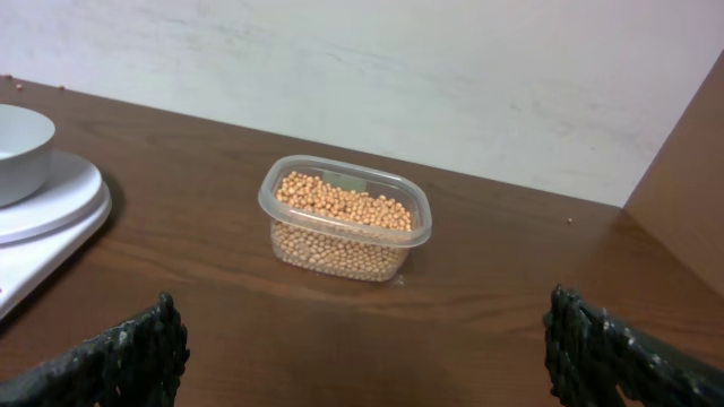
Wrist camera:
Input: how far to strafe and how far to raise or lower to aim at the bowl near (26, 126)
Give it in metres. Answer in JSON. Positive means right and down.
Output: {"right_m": -0.277, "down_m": -0.003}
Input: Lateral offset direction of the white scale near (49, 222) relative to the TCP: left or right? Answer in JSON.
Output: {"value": "left"}
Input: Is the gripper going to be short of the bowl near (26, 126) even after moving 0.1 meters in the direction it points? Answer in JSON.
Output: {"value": true}
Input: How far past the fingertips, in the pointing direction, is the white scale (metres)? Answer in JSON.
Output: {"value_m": 0.170}
